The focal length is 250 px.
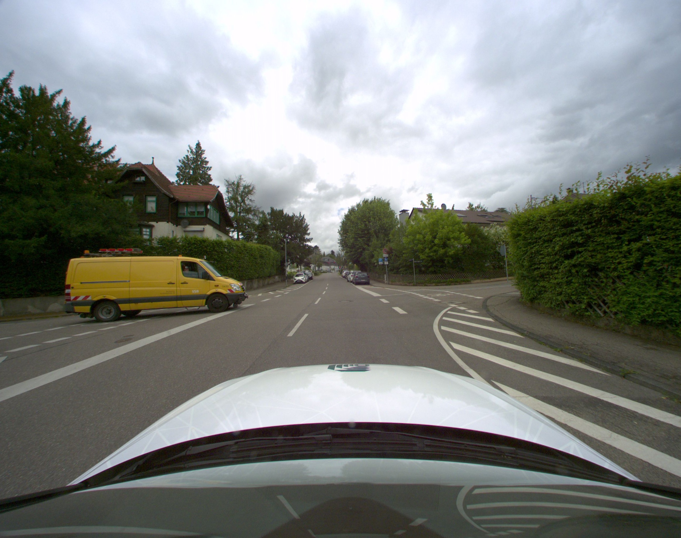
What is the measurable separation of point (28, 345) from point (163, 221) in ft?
75.3

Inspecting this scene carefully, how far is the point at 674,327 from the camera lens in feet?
13.9

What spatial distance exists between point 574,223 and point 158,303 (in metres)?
13.1

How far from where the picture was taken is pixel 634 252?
5016 mm

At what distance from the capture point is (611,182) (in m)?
4.91

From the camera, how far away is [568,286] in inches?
240

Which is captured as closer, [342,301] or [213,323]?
[213,323]

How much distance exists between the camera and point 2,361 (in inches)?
199

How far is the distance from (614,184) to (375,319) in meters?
5.98

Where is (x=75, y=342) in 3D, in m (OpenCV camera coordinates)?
(-6.56, 1.81, 6.20)

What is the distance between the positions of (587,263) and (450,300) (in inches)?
233

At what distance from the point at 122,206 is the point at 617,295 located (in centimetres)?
2307

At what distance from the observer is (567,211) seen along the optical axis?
5.96 m

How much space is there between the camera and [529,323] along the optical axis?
6309 millimetres

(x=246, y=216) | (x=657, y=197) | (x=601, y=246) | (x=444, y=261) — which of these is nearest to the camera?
(x=657, y=197)

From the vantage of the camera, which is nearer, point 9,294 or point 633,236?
point 633,236

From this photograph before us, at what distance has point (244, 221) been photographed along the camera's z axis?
4747 cm

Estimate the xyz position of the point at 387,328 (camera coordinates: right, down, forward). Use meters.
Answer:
(1.09, 1.54, 6.53)

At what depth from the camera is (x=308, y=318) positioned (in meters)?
8.13

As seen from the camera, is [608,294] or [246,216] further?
[246,216]

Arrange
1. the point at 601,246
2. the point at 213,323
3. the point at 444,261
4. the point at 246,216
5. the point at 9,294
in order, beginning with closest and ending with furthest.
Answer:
1. the point at 601,246
2. the point at 213,323
3. the point at 9,294
4. the point at 444,261
5. the point at 246,216

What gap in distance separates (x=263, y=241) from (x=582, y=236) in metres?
34.2

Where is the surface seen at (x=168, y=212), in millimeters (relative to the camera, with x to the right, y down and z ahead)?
(-18008, -5472, 25921)
